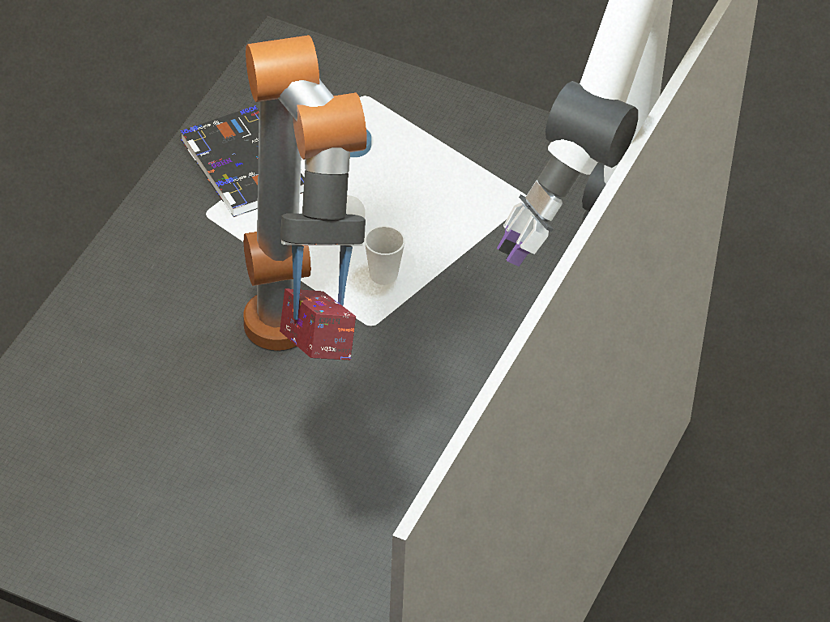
Query: Which one is more distant from the lens: the book seen at x=229, y=157 or the box seen at x=318, y=325? Use a full sentence.
Result: Of the pair the book seen at x=229, y=157 and the box seen at x=318, y=325, the one farther out is the book.
Query: need distance the cup seen at x=384, y=253 to the book seen at x=229, y=157
Answer in m. Use a full sentence.
Result: Measured in 3D, the distance from the cup seen at x=384, y=253 to the book seen at x=229, y=157 is 0.42 metres.
Query: What's the distance to the cup seen at x=384, y=253 from the camera position, in m? Use a full sentence.
Result: From where the picture was taken, the cup seen at x=384, y=253 is about 4.76 metres away.
Query: depth from camera for the spot at x=241, y=177
Answer in m. Use a full sentence.
Result: Relative to the camera, the spot at x=241, y=177 sits at a depth of 4.97 metres.
Query: camera to the spot at x=319, y=158 distance pls
Answer in m. Use a full sentence.
Result: The spot at x=319, y=158 lies at roughly 4.22 metres from the camera.
